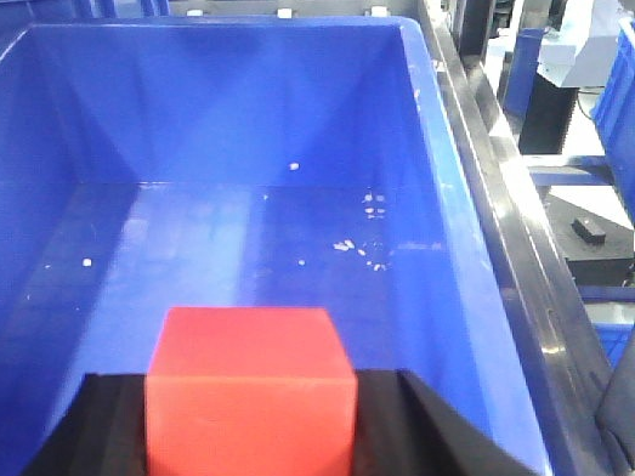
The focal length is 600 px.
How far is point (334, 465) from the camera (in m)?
0.104
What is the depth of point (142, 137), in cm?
60.4
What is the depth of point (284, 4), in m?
0.997
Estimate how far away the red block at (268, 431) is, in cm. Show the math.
Real size ~ 3.5 cm
Edges: (147, 431), (352, 431)
Size in pixels = 352 - 147 = 205 px
Depth = focal length * real size / size in pixels = 600 * 3.5 / 205 = 10.2 cm
